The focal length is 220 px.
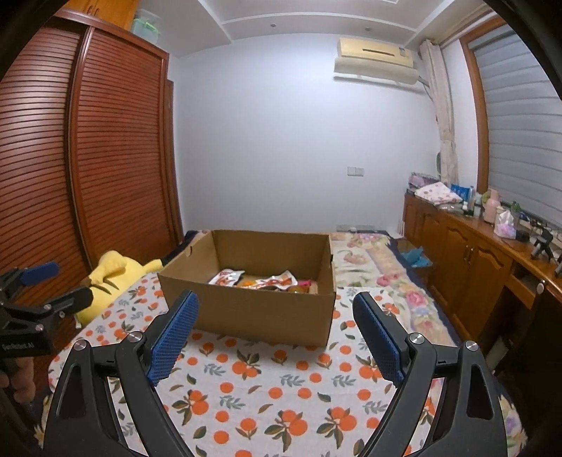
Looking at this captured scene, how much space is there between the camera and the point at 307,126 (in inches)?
75.40

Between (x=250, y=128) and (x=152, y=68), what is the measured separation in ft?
3.973

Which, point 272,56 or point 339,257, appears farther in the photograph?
point 272,56

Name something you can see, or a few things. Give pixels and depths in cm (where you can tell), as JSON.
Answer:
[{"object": "floral quilt", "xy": [372, 260], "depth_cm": 116.4}, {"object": "wooden cabinet", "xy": [474, 260]}]

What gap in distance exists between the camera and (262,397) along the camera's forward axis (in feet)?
0.793

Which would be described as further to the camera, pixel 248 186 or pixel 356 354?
pixel 248 186

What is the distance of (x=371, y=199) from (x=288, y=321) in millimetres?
2090

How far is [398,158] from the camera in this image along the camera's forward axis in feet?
6.192

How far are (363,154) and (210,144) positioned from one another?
5.195 feet

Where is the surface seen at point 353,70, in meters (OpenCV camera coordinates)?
(0.746, -1.554, 1.533)

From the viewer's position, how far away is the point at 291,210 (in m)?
2.238

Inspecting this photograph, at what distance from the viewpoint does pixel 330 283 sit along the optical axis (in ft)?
1.105

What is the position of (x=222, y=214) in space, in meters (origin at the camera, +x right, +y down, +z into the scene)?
(-0.587, -0.198, 2.342)

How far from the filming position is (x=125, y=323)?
1.170 ft

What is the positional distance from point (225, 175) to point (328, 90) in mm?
1393

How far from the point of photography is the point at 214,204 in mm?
2306

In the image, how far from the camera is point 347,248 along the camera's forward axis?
1336mm
